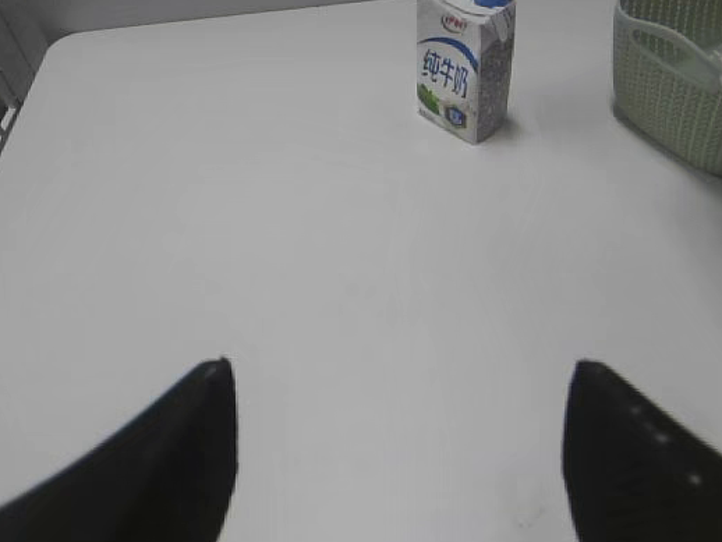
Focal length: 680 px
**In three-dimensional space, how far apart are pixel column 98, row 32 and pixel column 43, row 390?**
They're about 40.3 centimetres apart.

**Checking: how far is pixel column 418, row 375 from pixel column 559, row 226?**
14.4 centimetres or so.

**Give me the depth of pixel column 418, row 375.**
It's roughly 38.2 centimetres from the lens.

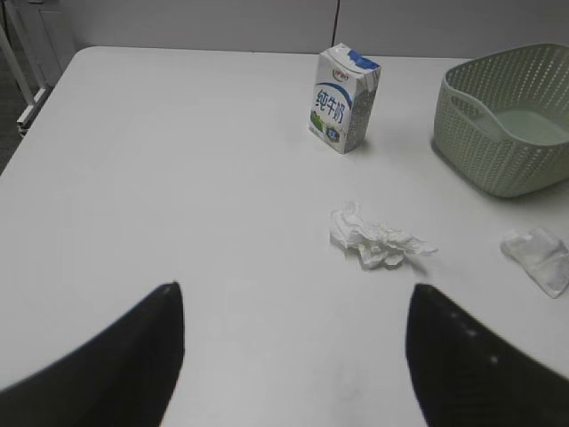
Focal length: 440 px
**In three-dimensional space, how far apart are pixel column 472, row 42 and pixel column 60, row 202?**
They're about 63.0 centimetres apart.

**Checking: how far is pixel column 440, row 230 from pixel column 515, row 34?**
43.6 centimetres or so.

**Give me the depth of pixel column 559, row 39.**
It's roughly 70.3 centimetres from the lens.

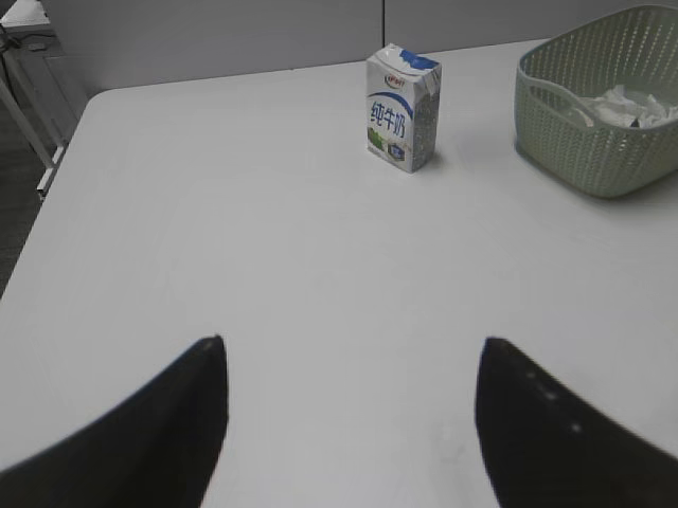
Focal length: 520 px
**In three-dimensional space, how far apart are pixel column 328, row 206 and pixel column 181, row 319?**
They're about 16.7 centimetres apart.

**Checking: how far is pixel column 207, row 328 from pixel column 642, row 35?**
52.7 centimetres or so.

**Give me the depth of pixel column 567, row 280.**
It's roughly 40.9 centimetres from the lens.

